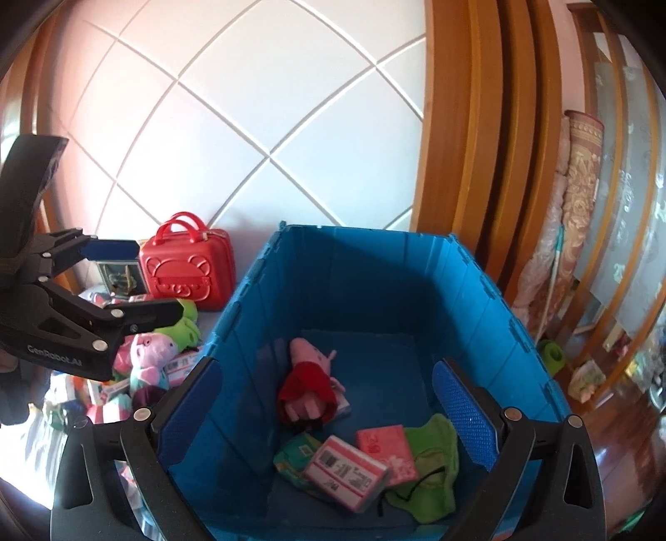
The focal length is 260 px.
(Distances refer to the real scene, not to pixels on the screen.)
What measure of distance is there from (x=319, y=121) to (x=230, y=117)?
0.861 feet

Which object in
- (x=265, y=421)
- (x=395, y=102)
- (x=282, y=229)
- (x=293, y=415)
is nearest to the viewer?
(x=265, y=421)

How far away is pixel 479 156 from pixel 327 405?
699mm

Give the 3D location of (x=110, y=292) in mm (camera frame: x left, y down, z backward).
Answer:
(854, 31, -737)

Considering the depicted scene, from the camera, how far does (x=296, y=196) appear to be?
74.5 cm

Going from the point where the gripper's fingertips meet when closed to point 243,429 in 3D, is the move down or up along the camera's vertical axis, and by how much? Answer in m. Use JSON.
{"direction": "down", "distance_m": 0.152}

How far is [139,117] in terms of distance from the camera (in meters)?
0.532

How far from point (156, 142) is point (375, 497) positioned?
3.422 feet

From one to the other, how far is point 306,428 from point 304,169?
666 millimetres

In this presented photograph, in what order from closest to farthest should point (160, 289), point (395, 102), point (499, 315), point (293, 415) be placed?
point (499, 315) → point (293, 415) → point (395, 102) → point (160, 289)

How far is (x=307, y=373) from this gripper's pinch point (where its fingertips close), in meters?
0.357

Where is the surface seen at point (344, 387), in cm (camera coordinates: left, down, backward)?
(-3.7, 23.2, -54.9)

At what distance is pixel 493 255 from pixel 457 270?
0.358 metres

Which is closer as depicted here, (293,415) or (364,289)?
(293,415)

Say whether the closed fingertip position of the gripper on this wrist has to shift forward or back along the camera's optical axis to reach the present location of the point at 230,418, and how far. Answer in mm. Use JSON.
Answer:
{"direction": "forward", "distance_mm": 125}

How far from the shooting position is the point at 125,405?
1.197 ft

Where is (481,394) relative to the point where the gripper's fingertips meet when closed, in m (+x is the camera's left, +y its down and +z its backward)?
(-0.055, 0.004, 0.054)

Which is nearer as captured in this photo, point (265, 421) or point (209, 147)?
point (265, 421)

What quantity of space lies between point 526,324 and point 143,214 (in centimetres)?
160.4

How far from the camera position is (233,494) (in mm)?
223

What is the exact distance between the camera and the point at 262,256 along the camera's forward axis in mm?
417

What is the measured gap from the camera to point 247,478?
27.0cm

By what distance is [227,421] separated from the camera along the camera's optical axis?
0.246 m

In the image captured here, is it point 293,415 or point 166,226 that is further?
point 166,226

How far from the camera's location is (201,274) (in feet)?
2.182

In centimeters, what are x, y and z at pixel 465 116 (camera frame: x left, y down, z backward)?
(-36.8, -45.4, -50.9)

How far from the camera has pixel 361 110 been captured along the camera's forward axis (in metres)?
0.607
